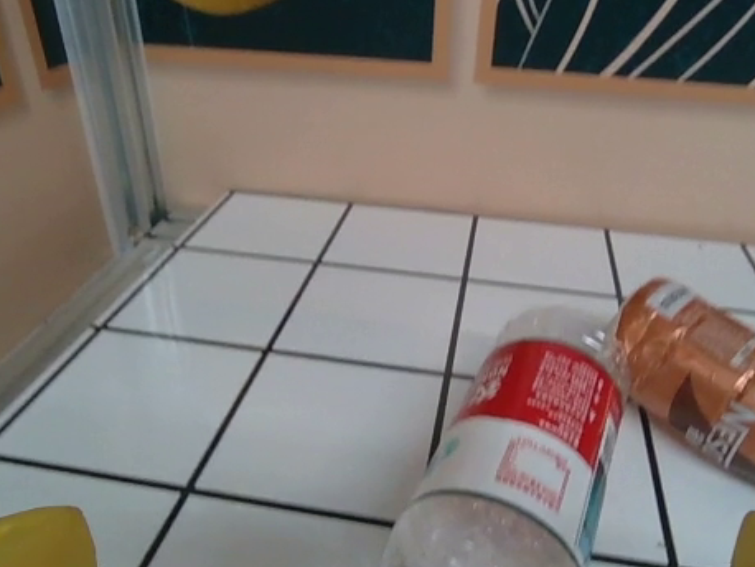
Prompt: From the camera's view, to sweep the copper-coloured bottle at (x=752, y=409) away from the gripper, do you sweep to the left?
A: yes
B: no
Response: B

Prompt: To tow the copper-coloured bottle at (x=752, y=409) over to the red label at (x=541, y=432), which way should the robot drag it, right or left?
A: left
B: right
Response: A

